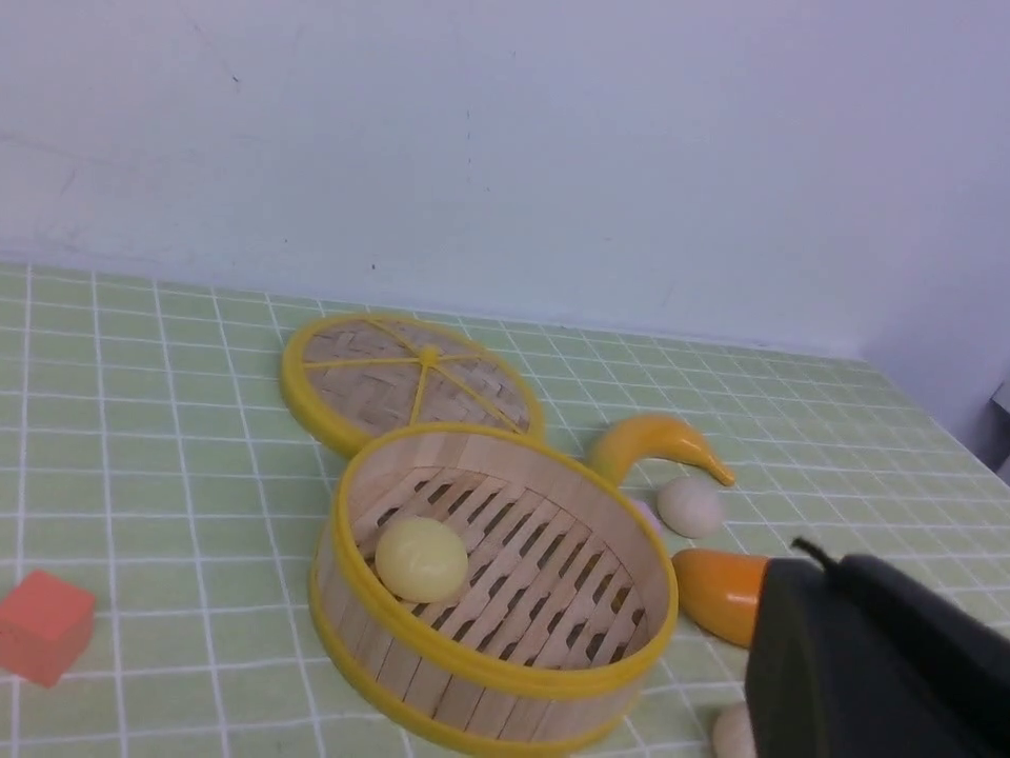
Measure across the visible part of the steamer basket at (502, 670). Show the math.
Real span ≈ 19.4 cm
Opposite edges: (333, 513), (645, 674)
Span in the image = √((645 - 333)² + (674 - 513)²) = 351 px
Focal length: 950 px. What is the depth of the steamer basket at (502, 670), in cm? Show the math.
Distance = focal length × real span / span in the image = 950 × 19.4 / 351 = 52.5 cm
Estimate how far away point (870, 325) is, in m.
1.179
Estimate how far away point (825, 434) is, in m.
1.027
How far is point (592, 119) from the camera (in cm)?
86.2
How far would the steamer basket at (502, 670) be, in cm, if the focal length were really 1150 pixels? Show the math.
Distance = focal length × real span / span in the image = 1150 × 19.4 / 351 = 63.6 cm
